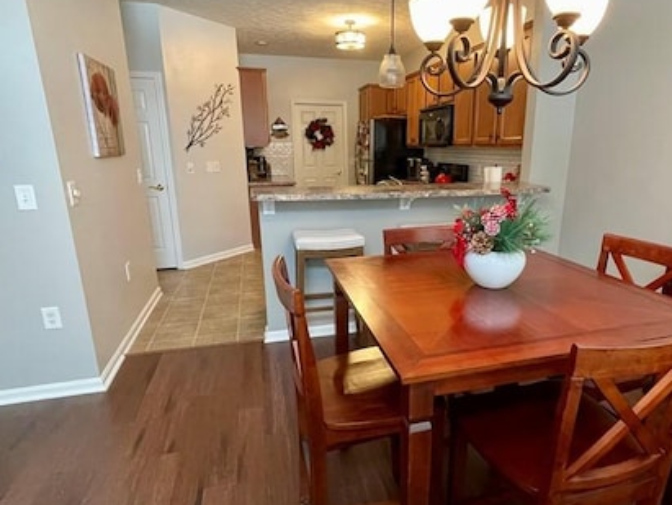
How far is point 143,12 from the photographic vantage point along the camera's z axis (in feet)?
14.9

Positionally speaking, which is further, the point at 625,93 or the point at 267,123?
the point at 267,123

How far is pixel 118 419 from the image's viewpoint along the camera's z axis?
7.89 ft

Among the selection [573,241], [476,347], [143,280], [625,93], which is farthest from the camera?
[143,280]

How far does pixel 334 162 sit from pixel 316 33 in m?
2.45

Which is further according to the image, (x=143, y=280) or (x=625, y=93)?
(x=143, y=280)

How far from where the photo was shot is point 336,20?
482 centimetres

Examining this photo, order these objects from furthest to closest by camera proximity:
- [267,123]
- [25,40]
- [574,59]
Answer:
[267,123] > [25,40] > [574,59]

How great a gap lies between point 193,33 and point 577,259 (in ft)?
14.3

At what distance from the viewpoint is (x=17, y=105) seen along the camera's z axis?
2280mm

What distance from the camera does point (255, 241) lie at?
6128mm

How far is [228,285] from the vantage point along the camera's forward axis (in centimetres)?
460

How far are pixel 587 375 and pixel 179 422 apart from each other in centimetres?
207

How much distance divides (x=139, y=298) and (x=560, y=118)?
350 cm

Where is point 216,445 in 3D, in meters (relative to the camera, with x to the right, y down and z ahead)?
(-0.55, 0.91, 2.14)

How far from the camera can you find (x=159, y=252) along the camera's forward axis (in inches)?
205

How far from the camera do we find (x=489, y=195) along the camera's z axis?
118 inches

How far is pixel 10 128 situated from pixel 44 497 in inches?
65.4

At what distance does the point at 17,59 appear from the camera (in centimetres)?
223

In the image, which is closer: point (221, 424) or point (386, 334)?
point (386, 334)

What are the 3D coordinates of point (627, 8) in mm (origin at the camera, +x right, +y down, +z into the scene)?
(1824, -1518, 2666)

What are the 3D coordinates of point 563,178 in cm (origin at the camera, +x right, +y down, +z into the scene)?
(174, -56, 327)

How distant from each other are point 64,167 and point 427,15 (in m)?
1.95
